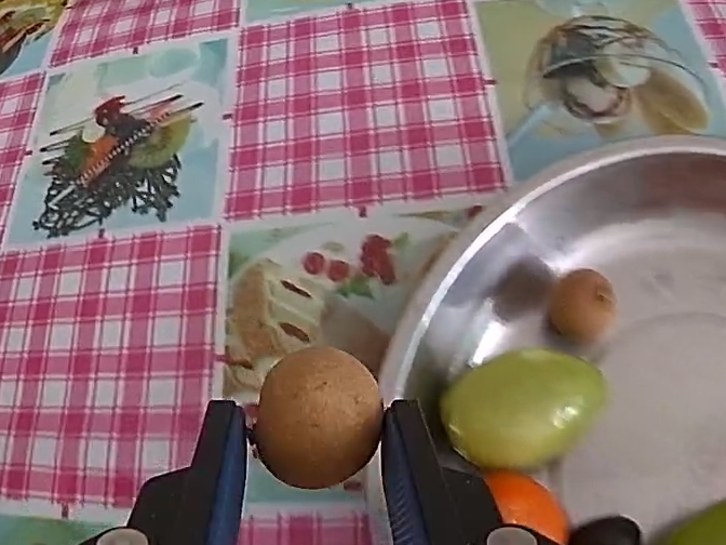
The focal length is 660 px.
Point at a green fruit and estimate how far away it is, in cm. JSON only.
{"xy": [522, 407], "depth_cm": 19.4}
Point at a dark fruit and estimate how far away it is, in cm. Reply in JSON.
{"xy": [612, 544], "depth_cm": 17.3}
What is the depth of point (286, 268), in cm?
27.3
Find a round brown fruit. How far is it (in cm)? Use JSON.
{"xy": [318, 416], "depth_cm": 11.3}
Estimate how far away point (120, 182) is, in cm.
31.9
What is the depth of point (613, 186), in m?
0.232
